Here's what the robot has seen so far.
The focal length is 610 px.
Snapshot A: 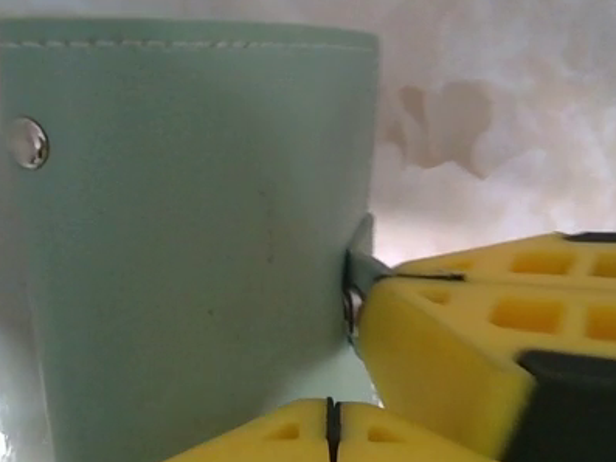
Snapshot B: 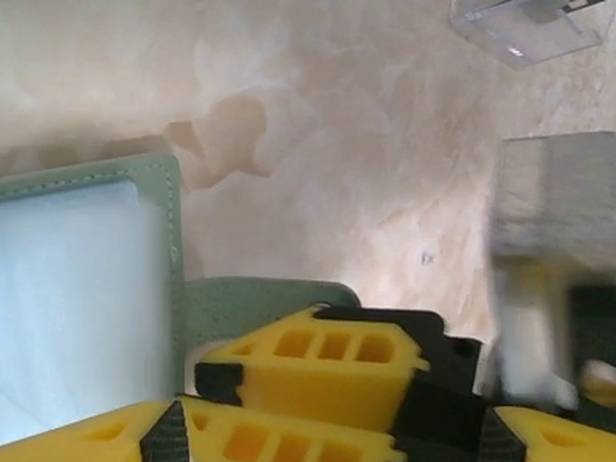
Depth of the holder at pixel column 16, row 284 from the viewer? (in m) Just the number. 0.131
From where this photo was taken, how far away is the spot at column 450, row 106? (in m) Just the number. 0.298
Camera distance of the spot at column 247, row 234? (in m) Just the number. 0.199
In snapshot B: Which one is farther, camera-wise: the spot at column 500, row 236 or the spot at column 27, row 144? spot at column 27, row 144
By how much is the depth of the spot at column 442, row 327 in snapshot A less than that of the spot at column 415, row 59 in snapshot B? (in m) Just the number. 0.172
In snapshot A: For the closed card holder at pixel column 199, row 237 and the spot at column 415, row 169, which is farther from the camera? spot at column 415, row 169
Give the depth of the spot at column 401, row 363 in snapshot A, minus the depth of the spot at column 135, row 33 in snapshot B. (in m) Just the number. -0.050
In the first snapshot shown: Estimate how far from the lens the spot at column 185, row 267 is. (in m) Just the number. 0.093
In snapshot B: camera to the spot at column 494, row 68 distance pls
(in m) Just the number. 0.332
